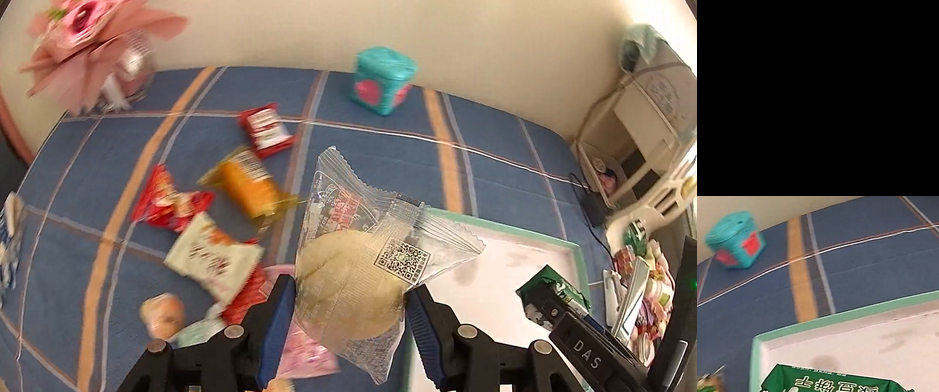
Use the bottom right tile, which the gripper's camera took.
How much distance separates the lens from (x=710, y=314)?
14.18 inches

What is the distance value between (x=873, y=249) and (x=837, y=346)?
168 millimetres

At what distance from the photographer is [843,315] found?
25.1 cm

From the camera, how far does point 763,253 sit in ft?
1.40

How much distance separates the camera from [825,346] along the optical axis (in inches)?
10.01

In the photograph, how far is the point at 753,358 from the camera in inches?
9.36

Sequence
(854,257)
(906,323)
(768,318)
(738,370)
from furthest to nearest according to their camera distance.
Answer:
(854,257) → (768,318) → (738,370) → (906,323)

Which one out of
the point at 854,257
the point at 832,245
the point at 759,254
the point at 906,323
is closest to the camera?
the point at 906,323

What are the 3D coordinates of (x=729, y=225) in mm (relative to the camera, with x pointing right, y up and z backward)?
(-152, 123, -369)

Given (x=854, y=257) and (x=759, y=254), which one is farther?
(x=759, y=254)

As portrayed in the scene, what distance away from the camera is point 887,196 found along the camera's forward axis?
17.71 inches

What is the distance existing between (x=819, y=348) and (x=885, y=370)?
7.9cm

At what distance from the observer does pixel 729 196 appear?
17.99 inches

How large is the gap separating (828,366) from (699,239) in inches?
18.06

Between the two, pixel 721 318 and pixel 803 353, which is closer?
pixel 803 353

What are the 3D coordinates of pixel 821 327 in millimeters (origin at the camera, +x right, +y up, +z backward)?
(3, -38, -257)

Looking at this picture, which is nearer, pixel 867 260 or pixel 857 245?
pixel 867 260

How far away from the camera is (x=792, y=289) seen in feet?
1.09

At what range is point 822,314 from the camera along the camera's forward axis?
290 millimetres

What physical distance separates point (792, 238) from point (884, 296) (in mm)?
225

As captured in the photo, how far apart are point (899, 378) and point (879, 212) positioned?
0.32m

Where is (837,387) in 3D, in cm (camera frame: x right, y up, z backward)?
(0.8, -4.2, -9.7)

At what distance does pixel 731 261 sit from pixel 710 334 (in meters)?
0.14
